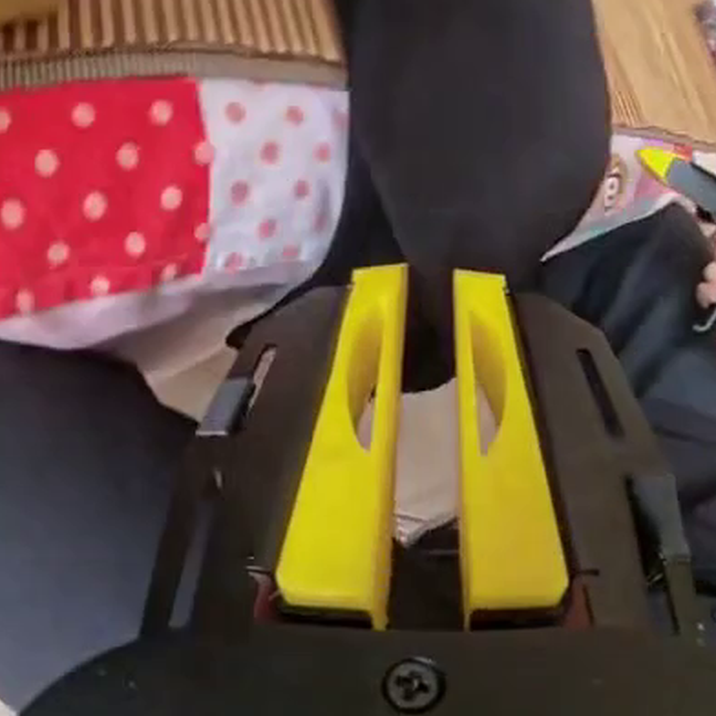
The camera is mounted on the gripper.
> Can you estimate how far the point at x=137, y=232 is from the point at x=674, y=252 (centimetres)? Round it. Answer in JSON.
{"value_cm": 81}
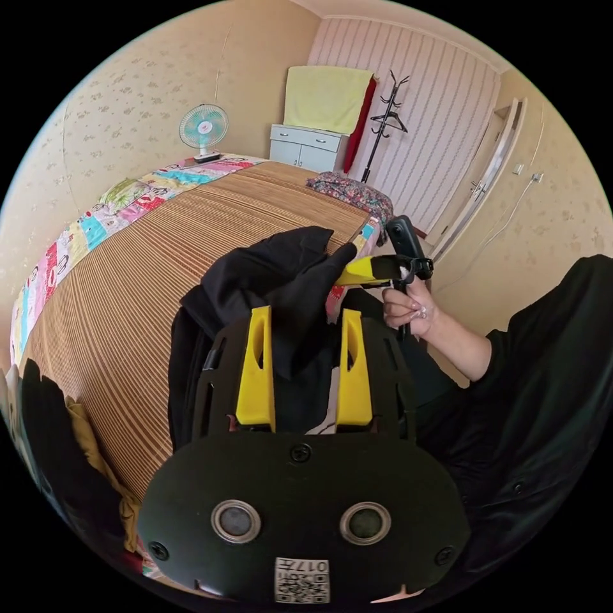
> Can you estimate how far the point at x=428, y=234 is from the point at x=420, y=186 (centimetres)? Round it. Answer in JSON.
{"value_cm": 93}
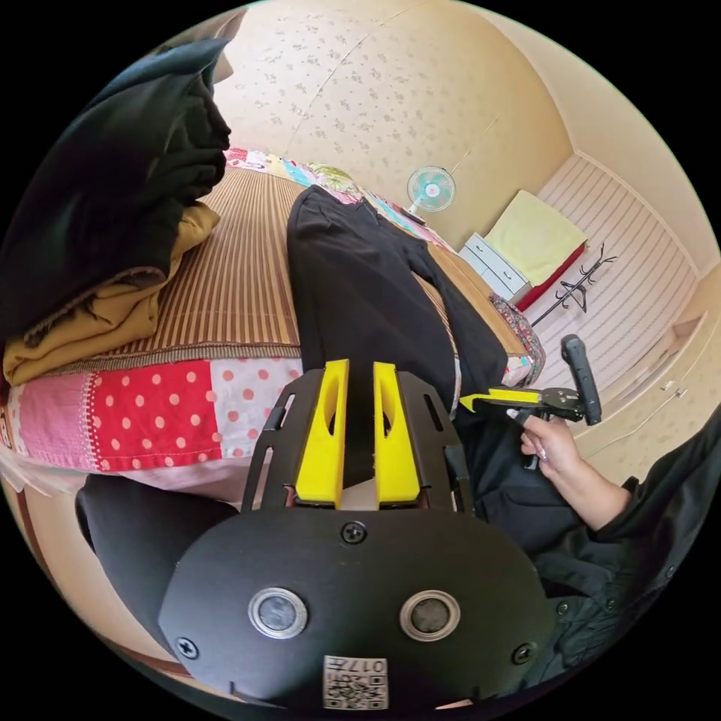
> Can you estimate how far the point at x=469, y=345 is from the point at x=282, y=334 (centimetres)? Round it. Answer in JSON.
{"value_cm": 53}
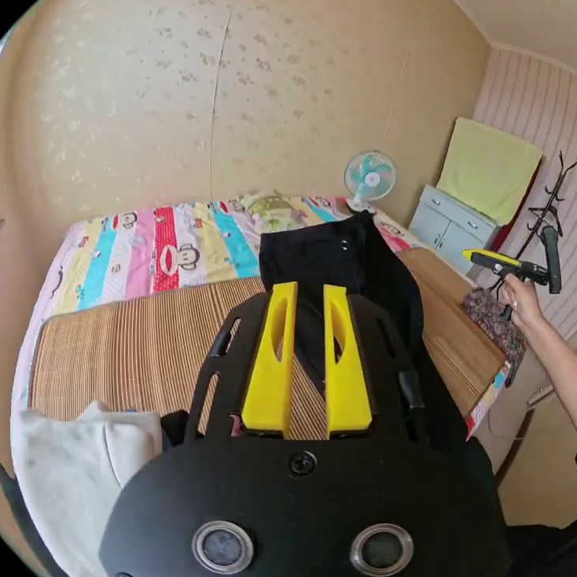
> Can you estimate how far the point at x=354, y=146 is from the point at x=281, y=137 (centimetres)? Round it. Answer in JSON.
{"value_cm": 76}
